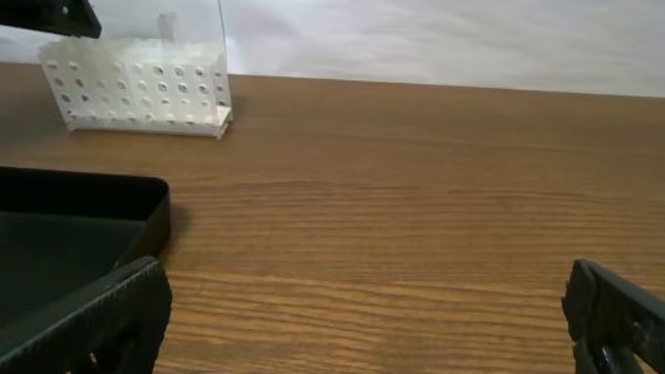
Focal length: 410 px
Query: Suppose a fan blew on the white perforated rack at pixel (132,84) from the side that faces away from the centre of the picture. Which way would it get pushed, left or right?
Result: right
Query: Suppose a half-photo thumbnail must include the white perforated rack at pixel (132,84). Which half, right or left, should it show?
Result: left
